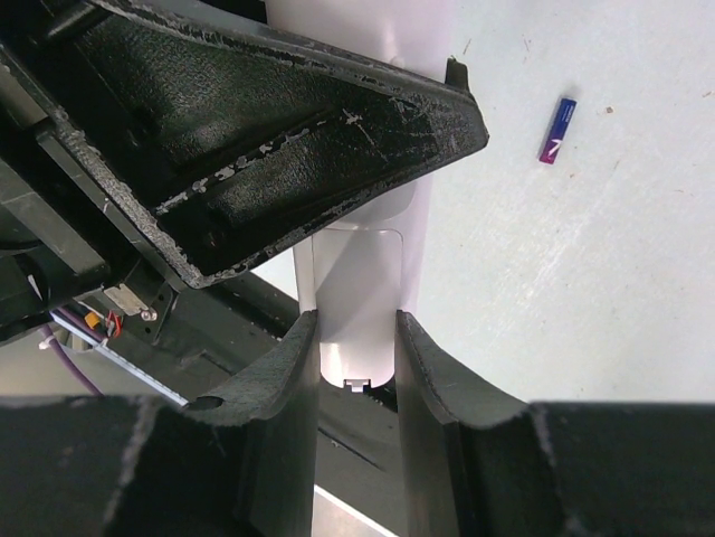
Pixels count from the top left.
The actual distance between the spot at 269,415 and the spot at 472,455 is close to 30 mm.
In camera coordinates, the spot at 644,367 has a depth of 334 mm.
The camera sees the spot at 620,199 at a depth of 304 mm.
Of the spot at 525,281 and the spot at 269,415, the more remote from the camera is the spot at 525,281.
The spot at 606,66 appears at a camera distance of 283 mm.
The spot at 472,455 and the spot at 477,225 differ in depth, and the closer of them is the spot at 472,455.
